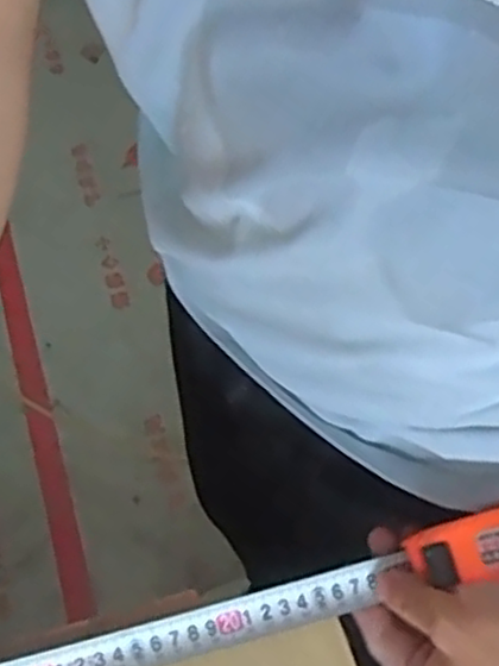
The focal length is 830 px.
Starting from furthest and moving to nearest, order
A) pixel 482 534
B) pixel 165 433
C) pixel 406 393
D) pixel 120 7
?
pixel 165 433 > pixel 482 534 > pixel 406 393 > pixel 120 7

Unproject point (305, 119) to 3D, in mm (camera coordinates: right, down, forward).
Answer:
(18, -69, 279)

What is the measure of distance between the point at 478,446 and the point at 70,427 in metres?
1.05

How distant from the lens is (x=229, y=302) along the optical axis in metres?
0.40

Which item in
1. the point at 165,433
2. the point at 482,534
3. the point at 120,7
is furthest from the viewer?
the point at 165,433

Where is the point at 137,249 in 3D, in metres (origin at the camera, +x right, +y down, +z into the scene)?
(-0.212, -0.157, 1.580)

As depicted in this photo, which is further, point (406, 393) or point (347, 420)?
point (347, 420)

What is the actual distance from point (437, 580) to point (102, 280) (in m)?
1.21

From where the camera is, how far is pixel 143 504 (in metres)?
1.28

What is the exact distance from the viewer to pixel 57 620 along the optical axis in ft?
3.84

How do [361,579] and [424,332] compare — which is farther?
[361,579]

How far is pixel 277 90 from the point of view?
278 millimetres

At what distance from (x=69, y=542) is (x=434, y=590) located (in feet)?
3.08

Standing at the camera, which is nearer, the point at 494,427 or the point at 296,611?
the point at 494,427

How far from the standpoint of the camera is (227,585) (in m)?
1.17

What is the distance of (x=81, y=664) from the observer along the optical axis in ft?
1.35

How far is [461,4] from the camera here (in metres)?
0.23

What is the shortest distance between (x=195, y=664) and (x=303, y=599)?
0.217 feet

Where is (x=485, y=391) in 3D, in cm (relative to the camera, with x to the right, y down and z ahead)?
(9.9, 2.5, 35.7)

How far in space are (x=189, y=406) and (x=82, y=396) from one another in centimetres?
74.5

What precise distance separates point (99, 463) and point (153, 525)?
0.15 metres

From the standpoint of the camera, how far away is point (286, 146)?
0.957ft

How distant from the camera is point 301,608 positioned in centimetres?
43.7
